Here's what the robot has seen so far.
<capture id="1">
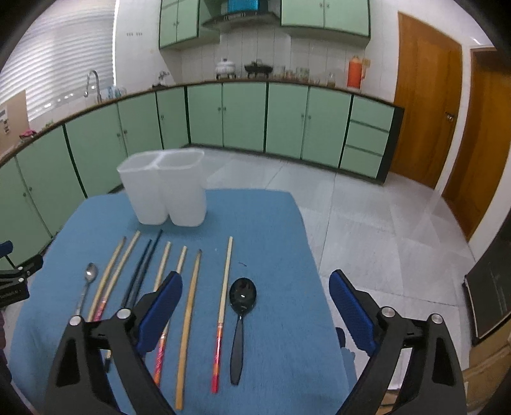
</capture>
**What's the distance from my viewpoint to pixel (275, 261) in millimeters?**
Around 293 millimetres

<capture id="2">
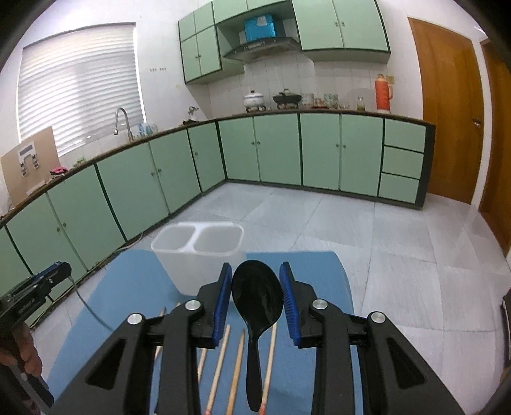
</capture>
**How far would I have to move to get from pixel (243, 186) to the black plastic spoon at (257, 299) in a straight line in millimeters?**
Around 2123 millimetres

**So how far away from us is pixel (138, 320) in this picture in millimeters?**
Around 62 millimetres

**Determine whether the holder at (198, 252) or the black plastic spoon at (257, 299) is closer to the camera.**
The black plastic spoon

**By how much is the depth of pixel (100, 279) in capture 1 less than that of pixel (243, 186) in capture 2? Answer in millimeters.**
1954 millimetres

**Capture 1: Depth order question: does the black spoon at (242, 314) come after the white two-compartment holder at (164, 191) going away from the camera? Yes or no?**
No

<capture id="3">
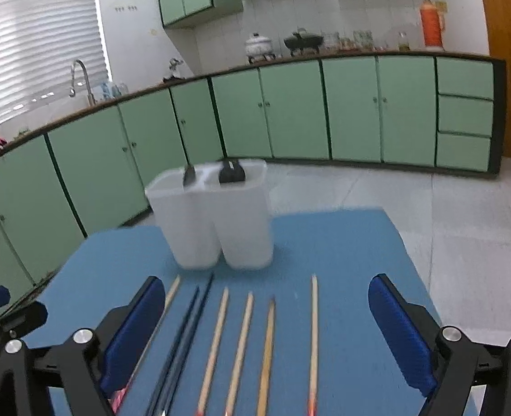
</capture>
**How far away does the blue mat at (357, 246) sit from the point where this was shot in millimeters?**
Around 364 millimetres

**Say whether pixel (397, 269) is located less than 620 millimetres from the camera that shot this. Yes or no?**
Yes

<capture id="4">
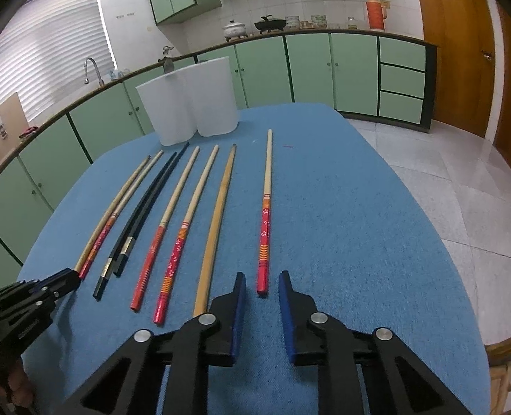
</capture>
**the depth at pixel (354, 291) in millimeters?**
Around 111 millimetres

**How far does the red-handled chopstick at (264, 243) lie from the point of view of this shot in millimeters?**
Around 147 millimetres

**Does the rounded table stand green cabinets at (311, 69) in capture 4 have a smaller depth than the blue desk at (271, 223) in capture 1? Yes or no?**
No

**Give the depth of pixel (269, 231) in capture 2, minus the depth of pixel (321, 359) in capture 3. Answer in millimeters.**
1151 millimetres

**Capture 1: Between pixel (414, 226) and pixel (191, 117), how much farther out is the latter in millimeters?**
Around 783 millimetres

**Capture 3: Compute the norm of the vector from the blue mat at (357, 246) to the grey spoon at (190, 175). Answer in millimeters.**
Around 240 millimetres

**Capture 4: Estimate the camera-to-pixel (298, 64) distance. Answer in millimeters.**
Around 1453 millimetres

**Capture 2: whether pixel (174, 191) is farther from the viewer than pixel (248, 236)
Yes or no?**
Yes

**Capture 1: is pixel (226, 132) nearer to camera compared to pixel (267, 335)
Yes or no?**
No

